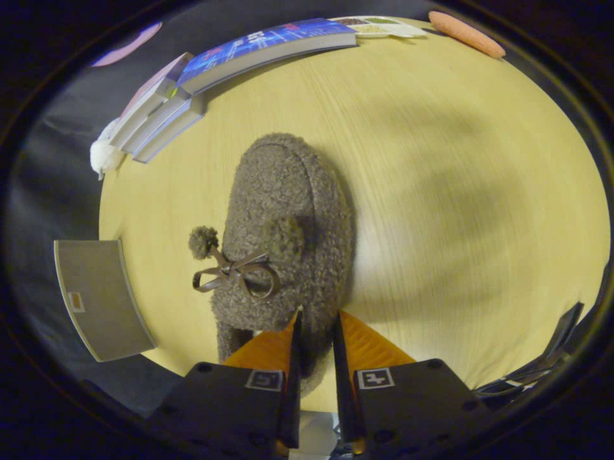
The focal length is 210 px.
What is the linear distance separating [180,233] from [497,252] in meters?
0.35

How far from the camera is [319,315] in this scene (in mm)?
117

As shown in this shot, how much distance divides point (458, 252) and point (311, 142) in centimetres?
17.7

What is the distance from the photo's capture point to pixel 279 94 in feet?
0.69

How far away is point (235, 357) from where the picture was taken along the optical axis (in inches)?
3.24

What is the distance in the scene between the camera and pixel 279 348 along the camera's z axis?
9.4 centimetres

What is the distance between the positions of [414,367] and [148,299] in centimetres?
38.5

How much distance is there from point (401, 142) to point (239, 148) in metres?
0.17

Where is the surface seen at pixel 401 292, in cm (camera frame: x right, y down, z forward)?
(7.7, 5.8, 15.2)

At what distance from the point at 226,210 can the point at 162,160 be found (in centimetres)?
20.4

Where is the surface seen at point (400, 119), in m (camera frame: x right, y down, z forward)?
(0.087, -0.124, 0.161)

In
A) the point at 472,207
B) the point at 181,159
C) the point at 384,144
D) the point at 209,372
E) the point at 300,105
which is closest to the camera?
the point at 209,372

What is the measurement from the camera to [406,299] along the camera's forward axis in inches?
5.91

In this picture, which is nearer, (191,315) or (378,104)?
(378,104)

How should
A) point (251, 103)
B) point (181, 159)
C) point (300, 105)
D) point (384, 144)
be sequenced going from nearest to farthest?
point (384, 144) < point (300, 105) < point (251, 103) < point (181, 159)

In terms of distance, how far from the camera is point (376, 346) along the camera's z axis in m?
0.09

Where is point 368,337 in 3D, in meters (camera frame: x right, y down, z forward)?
(0.034, 0.070, 0.100)

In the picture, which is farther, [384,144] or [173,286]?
[173,286]

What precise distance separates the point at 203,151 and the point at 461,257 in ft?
1.05

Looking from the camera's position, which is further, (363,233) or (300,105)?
(300,105)

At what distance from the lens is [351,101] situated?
0.18 metres

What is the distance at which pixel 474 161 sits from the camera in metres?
0.14

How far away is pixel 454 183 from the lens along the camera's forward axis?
0.14 metres
